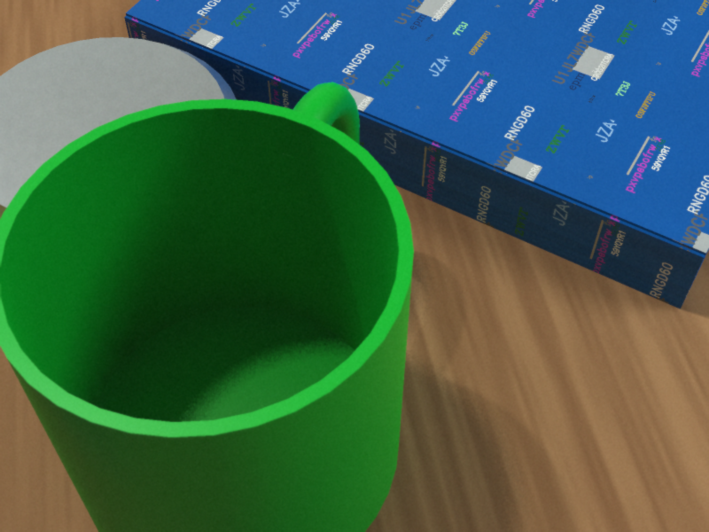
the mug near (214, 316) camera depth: 0.287 m
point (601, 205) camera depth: 0.284 m
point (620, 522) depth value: 0.253 m
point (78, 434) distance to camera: 0.186 m
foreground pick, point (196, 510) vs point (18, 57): point (196, 510)
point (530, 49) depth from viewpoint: 0.325 m
